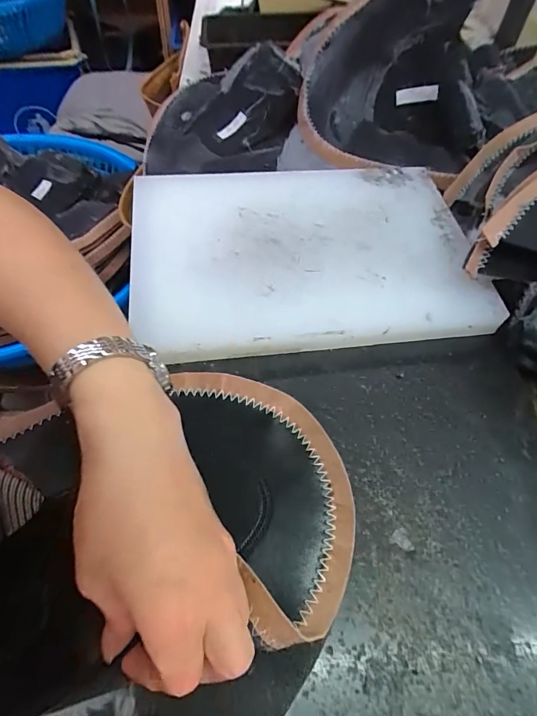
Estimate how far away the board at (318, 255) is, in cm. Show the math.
Opposite edges: (129, 305), (499, 295)
Physical span ~ 33.5 cm
Apparent span = sqrt((499 - 129)**2 + (305 - 295)**2) = 370 px
Focal length ~ 390 px
Distance = focal length * physical span / apparent span = 390 * 33.5 / 370 = 35.3 cm
